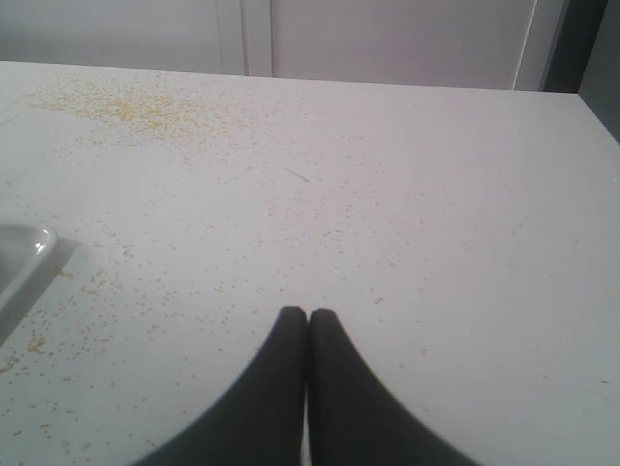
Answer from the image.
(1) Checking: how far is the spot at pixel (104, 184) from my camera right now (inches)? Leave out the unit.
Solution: 18.6
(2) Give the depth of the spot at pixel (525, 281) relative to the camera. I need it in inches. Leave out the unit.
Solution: 14.3
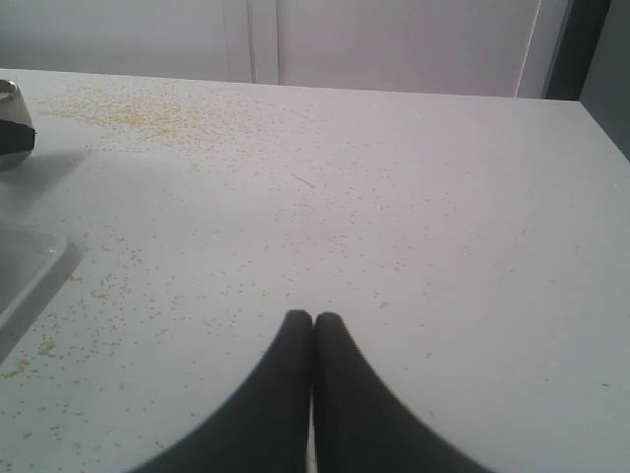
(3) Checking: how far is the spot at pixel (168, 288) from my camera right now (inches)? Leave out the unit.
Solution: 14.2
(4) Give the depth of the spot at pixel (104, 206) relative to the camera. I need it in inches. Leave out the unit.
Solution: 17.8
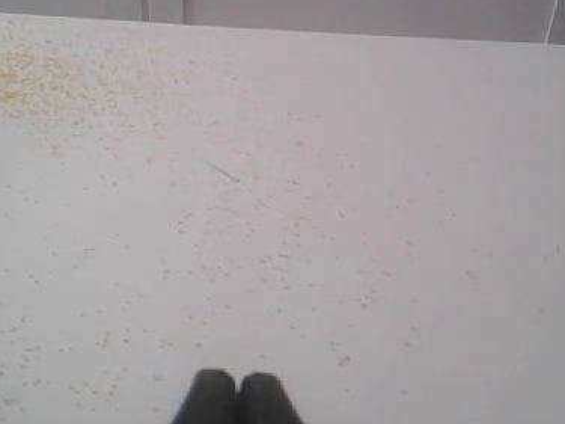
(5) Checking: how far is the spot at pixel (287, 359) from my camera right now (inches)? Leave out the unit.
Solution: 13.6
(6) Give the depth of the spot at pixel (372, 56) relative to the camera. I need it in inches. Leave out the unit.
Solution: 25.1
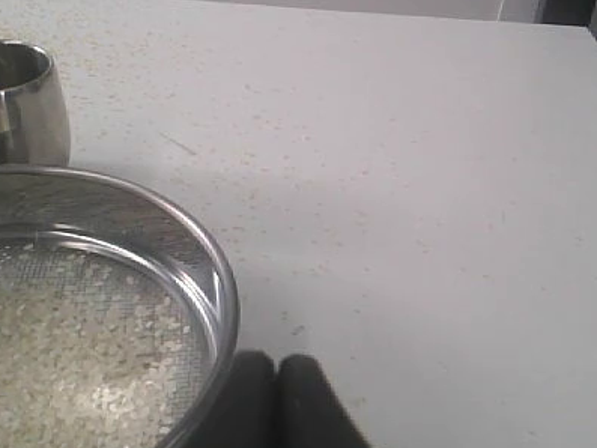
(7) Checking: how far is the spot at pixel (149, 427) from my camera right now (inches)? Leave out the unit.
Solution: 11.7
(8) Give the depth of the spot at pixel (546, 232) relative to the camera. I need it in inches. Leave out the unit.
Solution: 17.2
